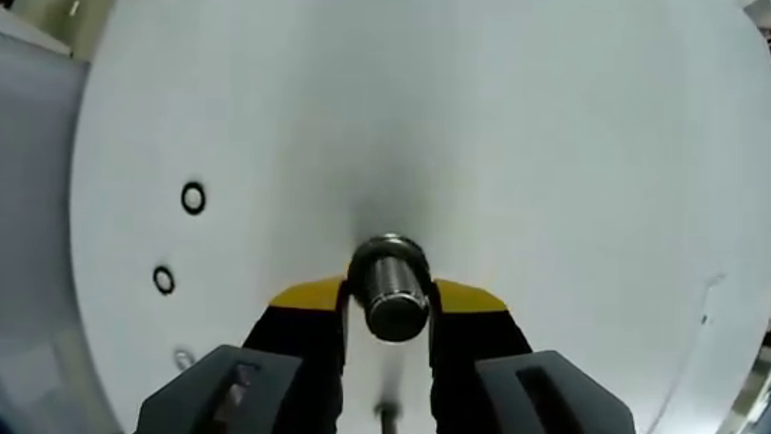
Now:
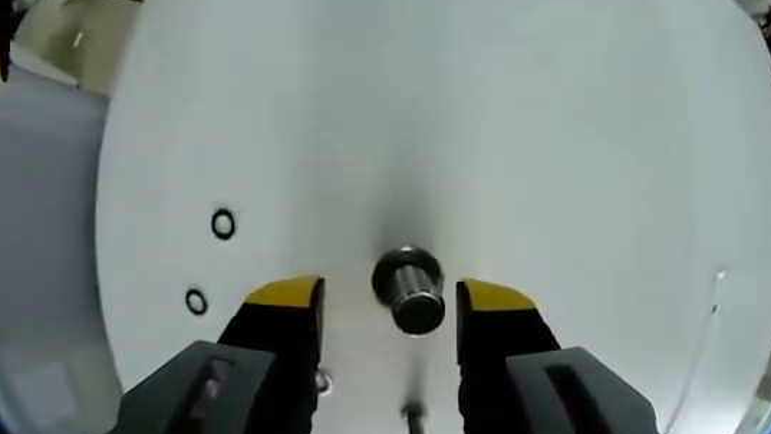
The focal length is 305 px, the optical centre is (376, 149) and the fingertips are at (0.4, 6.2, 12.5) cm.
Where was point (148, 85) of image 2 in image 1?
[129, 51]
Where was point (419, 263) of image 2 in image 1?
[403, 255]
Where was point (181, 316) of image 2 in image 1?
[149, 295]
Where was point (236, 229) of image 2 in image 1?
[206, 204]
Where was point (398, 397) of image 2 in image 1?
[372, 394]
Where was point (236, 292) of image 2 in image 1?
[205, 273]
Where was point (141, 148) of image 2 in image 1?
[118, 117]
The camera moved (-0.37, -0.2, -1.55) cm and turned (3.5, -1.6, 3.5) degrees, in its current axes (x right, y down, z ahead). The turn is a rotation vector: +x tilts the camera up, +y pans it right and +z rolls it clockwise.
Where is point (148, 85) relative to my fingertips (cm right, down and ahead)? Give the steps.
In image 1: (129, 51)
Lens distortion: too large to triangulate
Estimated depth: about 18.9 cm
Right of the camera: about -18.2 cm
Down from the camera: about -5.1 cm
Offset = (right, down, depth) - fingertips = (-18.2, -5.1, 18.9) - (0.4, 6.2, 12.5) = (-18.6, -11.3, 6.4) cm
Between the fingers? no
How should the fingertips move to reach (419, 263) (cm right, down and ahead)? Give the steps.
In image 1: (403, 255)
Lens distortion: too large to triangulate
Estimated depth: about 14.5 cm
Right of the camera: about 2.2 cm
Down from the camera: about 5.7 cm
Offset = (right, down, depth) - fingertips = (2.2, 5.7, 14.5) - (0.4, 6.2, 12.5) = (1.8, -0.5, 2.0) cm
Between the fingers? no
